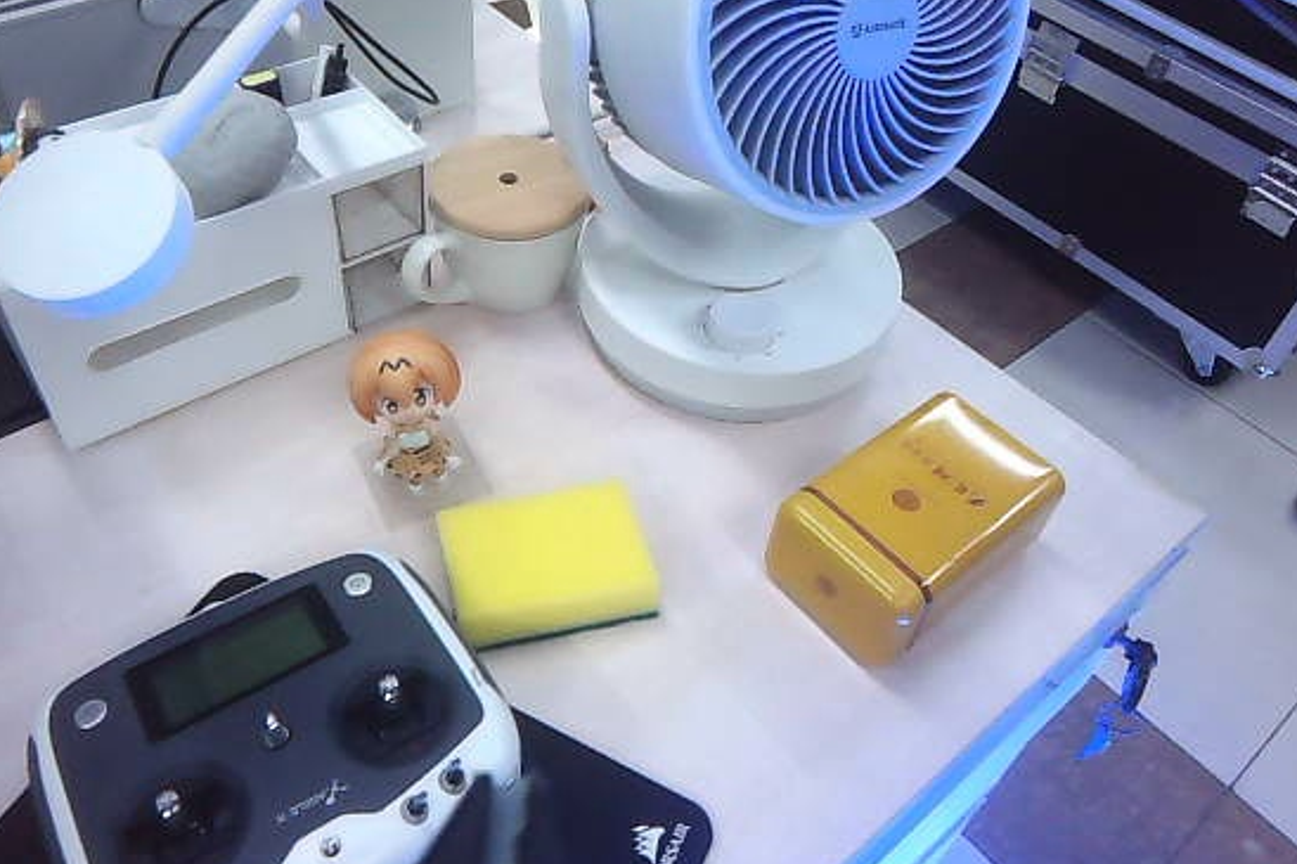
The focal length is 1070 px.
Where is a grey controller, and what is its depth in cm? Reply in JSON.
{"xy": [273, 753], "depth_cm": 42.9}
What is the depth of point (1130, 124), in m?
1.721
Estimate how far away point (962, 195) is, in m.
2.191
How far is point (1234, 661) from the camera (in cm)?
147.8
